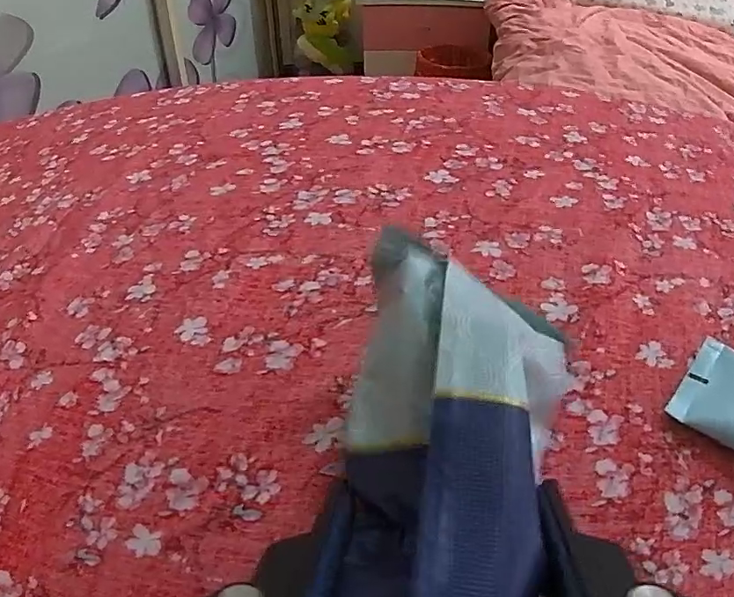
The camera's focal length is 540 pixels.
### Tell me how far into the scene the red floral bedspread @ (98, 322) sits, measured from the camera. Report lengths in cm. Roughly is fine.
18cm.

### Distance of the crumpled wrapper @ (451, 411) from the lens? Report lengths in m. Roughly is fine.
Roughly 0.10m.

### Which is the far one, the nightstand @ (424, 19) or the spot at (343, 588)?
The nightstand @ (424, 19) is deeper.

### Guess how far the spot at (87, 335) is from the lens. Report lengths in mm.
Close to 172mm.

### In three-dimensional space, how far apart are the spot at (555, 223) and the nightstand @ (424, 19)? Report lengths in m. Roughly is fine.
I get 1.66m.

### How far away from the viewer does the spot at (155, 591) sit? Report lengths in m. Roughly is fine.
Maybe 0.11m.

